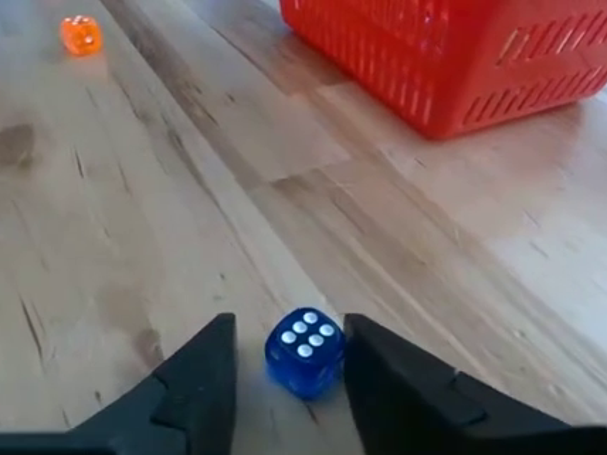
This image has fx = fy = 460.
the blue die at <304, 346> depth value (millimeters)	90
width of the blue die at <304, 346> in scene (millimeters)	16
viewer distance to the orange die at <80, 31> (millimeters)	178
